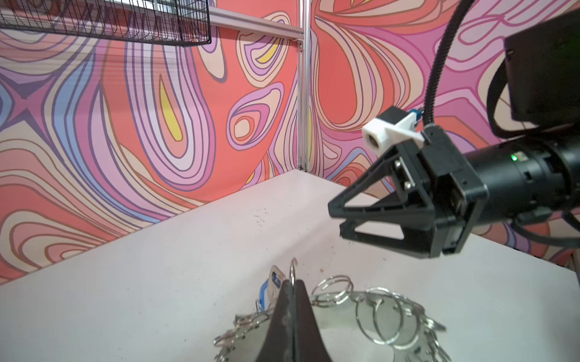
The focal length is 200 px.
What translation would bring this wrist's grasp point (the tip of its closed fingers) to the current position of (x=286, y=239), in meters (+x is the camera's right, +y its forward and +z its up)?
(-0.011, 0.357, -0.077)

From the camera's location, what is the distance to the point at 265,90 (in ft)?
2.255

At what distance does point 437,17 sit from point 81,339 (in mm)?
837

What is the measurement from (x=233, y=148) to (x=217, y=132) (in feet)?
0.226

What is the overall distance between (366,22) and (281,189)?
0.512 meters

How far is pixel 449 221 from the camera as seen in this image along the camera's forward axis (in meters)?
0.144

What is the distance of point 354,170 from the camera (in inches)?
28.44

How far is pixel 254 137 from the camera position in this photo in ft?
2.294

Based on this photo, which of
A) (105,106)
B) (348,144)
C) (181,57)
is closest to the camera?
(105,106)

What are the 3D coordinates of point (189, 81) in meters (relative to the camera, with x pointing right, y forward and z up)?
(-0.265, 0.527, 0.235)

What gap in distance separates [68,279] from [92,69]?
1.243 feet

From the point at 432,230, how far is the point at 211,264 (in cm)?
37.2

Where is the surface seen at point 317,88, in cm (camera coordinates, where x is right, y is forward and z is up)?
(9.5, 74.0, 30.6)

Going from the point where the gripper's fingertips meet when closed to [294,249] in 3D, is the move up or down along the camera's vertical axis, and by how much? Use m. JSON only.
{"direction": "down", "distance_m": 0.089}

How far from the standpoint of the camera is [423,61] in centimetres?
49.2

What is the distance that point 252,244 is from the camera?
0.437 meters

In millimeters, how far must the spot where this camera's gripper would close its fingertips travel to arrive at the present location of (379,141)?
187

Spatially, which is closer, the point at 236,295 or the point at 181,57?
the point at 236,295

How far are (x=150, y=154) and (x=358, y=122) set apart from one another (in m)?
0.601

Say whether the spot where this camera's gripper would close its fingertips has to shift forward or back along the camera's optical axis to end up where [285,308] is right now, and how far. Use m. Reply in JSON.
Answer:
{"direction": "back", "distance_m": 0.020}

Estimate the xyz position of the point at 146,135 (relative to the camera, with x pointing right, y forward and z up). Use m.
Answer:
(-0.353, 0.492, 0.096)

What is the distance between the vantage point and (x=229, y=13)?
519mm

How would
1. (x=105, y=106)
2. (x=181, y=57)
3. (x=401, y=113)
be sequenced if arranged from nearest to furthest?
(x=401, y=113), (x=105, y=106), (x=181, y=57)

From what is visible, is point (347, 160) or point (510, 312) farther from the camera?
point (347, 160)

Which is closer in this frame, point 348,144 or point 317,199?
point 317,199

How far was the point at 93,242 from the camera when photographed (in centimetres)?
46.4

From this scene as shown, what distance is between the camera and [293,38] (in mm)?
694
